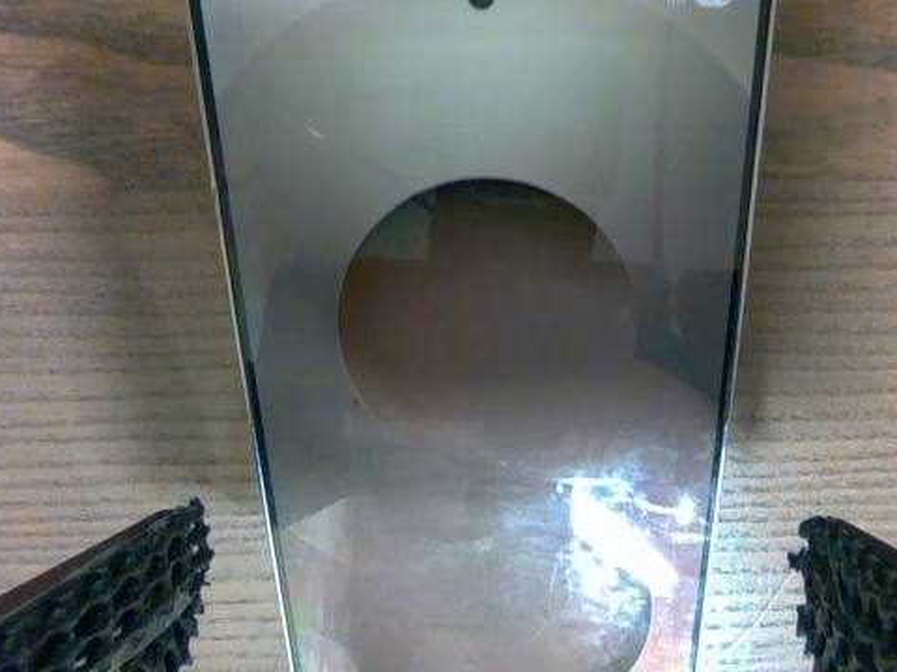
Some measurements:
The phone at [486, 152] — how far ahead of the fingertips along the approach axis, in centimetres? approximately 1.8 cm
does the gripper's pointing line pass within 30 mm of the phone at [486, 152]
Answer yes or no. no
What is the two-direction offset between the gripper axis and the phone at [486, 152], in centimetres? left 0.4 cm; up 5.8 cm
